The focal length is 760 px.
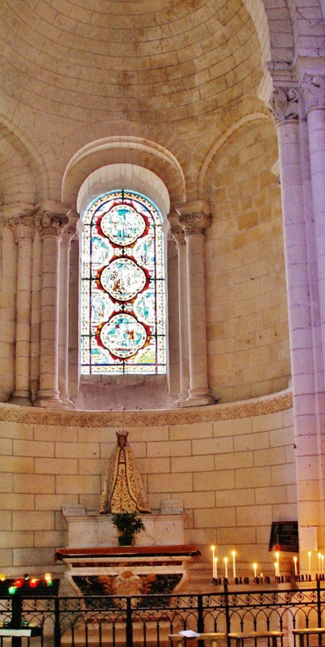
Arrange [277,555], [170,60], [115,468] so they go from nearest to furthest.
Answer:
[277,555], [115,468], [170,60]

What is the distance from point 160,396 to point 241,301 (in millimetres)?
3017

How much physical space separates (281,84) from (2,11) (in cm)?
669

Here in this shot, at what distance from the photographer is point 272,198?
57.0ft

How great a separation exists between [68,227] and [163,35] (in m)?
5.06

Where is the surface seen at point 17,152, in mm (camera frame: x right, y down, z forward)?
(-3355, -3950, 17997)

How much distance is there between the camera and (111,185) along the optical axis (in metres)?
19.9

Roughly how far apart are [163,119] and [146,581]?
1120 cm

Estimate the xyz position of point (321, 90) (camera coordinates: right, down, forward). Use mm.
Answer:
(2784, -4068, 13551)

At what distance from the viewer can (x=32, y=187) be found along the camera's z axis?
59.3 feet

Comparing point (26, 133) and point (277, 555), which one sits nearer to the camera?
point (277, 555)

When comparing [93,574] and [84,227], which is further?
[84,227]

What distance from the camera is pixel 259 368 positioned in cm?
1671

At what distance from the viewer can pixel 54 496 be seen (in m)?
16.1

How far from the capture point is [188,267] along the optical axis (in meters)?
18.0

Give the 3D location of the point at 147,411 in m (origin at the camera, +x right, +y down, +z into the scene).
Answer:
(-0.34, 1.94, 16.69)

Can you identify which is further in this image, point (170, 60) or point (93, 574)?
point (170, 60)

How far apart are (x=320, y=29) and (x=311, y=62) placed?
671mm

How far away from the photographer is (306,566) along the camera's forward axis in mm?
11825

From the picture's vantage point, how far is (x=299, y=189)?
541 inches

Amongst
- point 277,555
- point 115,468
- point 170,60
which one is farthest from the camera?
point 170,60

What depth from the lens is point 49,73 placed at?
59.7 ft

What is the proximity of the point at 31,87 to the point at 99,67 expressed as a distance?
5.94 feet
